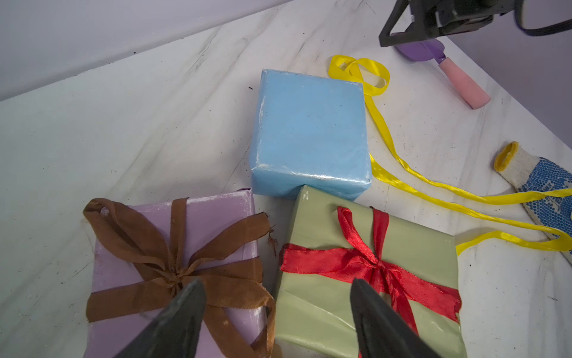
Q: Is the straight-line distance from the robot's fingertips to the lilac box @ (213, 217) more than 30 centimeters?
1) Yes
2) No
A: 2
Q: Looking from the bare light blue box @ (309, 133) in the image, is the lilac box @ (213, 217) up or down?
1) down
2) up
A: 1
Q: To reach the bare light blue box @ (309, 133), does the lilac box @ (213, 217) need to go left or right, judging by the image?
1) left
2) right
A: 2
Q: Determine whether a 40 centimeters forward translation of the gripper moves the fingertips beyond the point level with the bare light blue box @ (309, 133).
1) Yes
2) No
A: 1
